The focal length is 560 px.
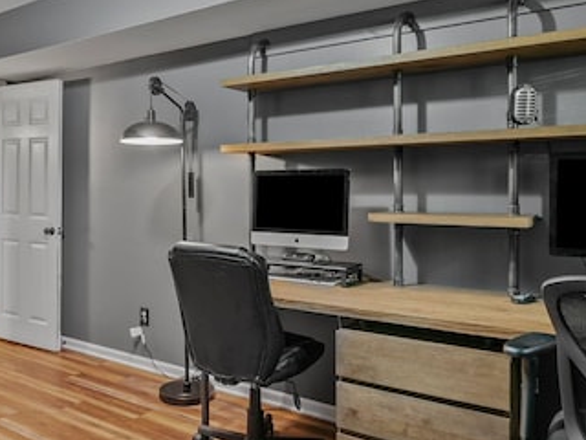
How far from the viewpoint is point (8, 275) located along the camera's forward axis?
14.2 feet

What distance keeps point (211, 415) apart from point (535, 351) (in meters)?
1.95

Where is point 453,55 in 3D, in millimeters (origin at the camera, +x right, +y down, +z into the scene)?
(672, -701, 2444)

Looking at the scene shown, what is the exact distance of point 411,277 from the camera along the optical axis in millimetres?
2859

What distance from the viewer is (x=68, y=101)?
4.18 m

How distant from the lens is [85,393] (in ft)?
10.9

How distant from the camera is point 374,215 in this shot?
106 inches

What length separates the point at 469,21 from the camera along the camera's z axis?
2673 mm

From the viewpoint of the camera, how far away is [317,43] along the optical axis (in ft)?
10.1

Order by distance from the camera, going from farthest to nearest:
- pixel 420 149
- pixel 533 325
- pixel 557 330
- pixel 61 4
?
pixel 61 4
pixel 420 149
pixel 533 325
pixel 557 330

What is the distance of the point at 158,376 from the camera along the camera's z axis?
12.0 feet

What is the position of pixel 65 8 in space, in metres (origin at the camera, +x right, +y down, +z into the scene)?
(-1.41, -1.30, 3.30)

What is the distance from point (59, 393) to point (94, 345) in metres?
0.75

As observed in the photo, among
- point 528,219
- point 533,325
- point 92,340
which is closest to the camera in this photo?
point 533,325

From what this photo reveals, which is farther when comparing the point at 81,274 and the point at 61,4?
the point at 81,274

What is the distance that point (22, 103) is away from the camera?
422 centimetres

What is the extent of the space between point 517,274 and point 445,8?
1.27 metres

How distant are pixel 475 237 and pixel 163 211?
1.97 m

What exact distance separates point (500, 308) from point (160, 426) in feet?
5.81

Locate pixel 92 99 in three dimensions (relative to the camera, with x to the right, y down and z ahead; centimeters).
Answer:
(-150, -89, 404)

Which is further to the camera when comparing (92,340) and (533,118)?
(92,340)

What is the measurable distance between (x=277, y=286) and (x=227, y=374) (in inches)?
20.3

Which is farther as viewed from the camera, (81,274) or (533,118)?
(81,274)
